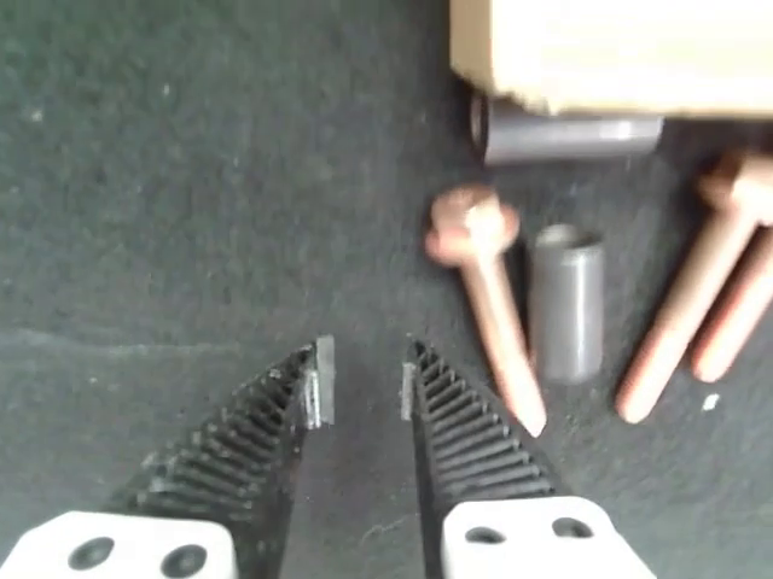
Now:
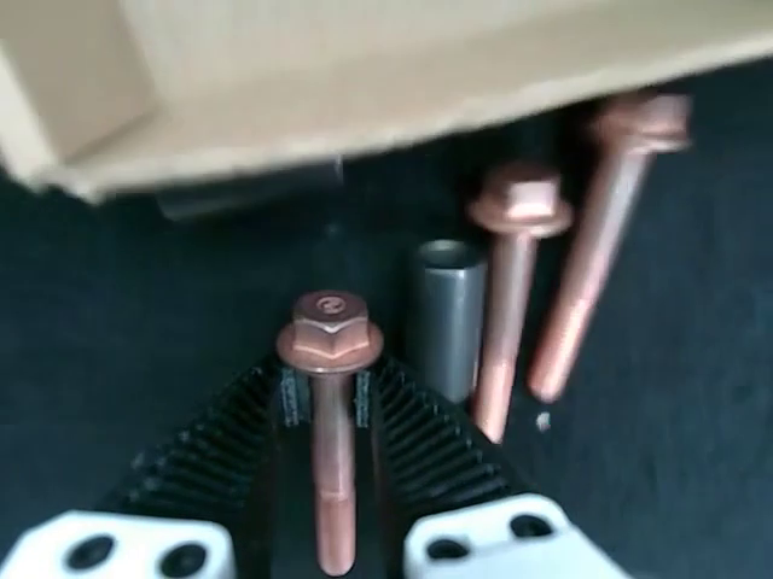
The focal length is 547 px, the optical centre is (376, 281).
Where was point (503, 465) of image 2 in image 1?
on the gripper
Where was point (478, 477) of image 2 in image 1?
on the gripper
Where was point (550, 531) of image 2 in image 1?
on the gripper
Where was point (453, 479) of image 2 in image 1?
on the gripper
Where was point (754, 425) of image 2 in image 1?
out of view
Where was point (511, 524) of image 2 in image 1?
on the gripper
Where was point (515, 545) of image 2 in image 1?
on the gripper
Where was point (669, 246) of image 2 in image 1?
out of view
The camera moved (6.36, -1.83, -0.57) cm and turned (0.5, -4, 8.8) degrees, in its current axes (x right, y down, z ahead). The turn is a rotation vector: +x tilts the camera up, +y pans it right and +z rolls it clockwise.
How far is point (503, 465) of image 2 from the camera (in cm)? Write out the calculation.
In image 1: it moves with the camera, so can't triangulate
Depth ~ 9.0 cm
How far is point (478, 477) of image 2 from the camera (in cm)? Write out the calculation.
In image 1: it moves with the camera, so can't triangulate
Depth ~ 8.8 cm
